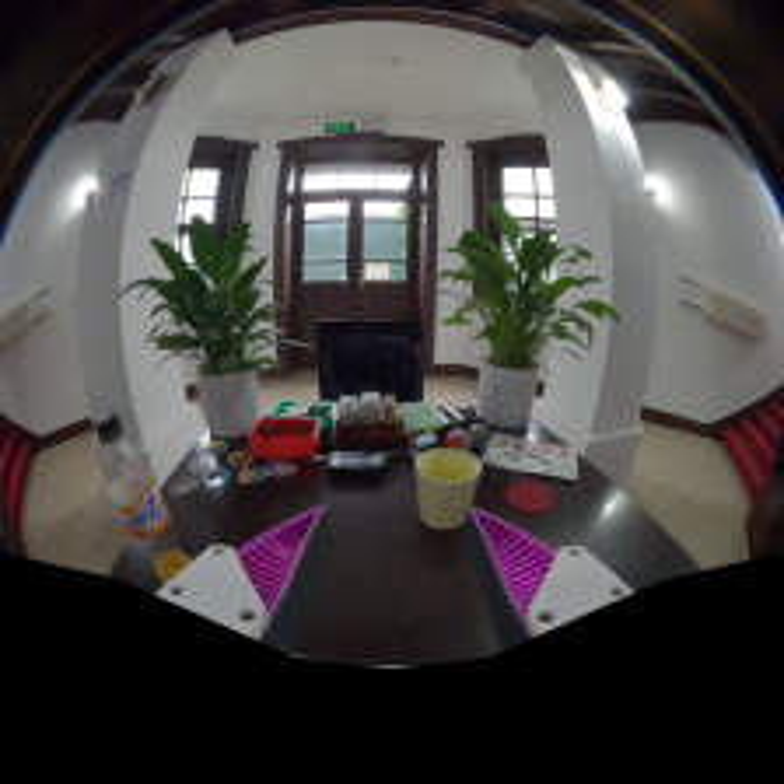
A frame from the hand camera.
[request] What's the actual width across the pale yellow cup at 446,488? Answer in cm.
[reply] Approx. 7.6cm.
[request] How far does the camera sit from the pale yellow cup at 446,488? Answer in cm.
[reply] Approx. 38.0cm.
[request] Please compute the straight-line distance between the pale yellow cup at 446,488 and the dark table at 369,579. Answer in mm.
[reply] Approx. 155mm.
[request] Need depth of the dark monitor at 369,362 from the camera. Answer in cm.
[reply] Approx. 114.6cm.
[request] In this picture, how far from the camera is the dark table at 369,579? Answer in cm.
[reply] Approx. 32.7cm.
